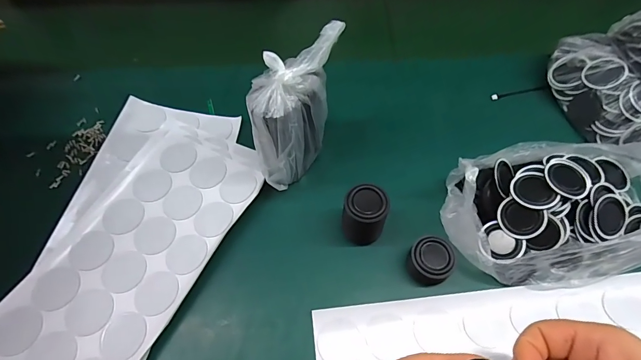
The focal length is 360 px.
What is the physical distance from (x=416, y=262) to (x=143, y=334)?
24.1cm

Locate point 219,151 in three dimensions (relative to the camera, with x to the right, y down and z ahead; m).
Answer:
(-0.114, -0.032, 0.406)

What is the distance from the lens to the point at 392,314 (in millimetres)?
314

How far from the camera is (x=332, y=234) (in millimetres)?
369

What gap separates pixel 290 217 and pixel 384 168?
5.17 inches

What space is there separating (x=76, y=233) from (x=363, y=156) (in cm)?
31.0

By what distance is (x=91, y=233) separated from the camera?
1.156 ft

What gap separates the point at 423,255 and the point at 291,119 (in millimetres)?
165

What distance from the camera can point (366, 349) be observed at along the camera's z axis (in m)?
0.300

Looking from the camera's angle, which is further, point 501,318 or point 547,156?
point 547,156

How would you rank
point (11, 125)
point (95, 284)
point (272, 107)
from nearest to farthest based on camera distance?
point (272, 107) → point (95, 284) → point (11, 125)

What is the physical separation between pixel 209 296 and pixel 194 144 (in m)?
0.176

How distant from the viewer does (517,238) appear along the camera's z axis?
328 millimetres

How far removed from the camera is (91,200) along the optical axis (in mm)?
370

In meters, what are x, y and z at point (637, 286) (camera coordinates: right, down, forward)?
(0.278, 0.093, 0.316)

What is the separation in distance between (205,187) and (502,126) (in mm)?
354

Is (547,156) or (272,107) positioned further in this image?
(547,156)

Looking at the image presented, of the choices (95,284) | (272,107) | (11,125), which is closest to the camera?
(272,107)

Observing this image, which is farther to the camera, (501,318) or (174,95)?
(174,95)

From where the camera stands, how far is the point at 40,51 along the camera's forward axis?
27.31 inches

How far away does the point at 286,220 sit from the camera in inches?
14.46

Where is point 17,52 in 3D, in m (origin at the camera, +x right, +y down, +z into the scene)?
(-0.562, -0.238, 0.669)

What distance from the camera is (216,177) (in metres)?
0.386
